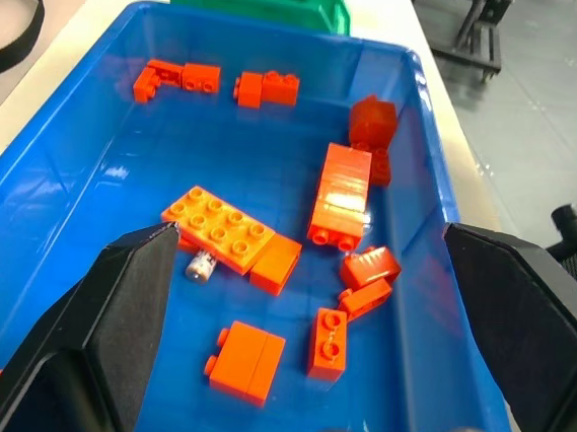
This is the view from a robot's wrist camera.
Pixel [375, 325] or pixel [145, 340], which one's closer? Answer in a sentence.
It's pixel [145, 340].
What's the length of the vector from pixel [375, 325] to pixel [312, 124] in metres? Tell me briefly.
Estimated: 0.174m.
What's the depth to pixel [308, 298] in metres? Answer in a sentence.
I'd say 0.225m.
